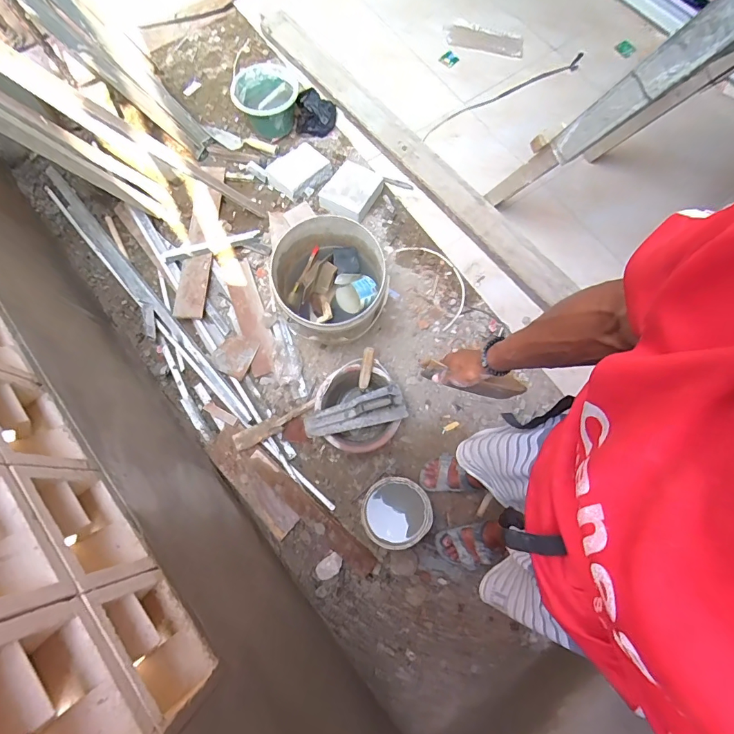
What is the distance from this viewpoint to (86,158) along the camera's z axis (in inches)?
47.79

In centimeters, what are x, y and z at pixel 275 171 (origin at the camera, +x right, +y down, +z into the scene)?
(-32.9, -70.1, 151.3)

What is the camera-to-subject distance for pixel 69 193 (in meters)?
1.447

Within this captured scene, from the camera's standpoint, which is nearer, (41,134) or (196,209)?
(41,134)

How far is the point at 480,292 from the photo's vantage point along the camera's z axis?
142.3 centimetres

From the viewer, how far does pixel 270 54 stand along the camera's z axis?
1.605m

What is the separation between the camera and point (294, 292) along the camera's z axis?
122.9cm

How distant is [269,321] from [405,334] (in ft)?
1.440

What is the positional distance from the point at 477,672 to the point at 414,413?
0.714 metres

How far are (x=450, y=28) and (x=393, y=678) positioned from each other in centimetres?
223.7

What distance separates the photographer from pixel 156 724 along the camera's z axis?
0.469m

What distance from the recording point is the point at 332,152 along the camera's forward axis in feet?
5.222

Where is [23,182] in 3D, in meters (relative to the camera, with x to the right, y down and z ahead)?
(-1.229, -0.660, 1.510)

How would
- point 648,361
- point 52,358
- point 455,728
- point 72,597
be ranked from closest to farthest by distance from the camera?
point 648,361 → point 72,597 → point 52,358 → point 455,728

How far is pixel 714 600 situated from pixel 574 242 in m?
1.433

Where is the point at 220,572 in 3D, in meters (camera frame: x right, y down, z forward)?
(-0.294, 0.414, 0.849)

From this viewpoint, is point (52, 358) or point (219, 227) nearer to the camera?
point (52, 358)

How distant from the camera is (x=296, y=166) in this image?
1523 mm

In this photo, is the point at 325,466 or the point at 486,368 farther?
the point at 325,466

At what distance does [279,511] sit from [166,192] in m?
1.174

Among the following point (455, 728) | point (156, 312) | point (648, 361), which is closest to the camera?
point (648, 361)

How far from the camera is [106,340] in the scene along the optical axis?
1221mm

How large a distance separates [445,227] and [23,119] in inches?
47.61
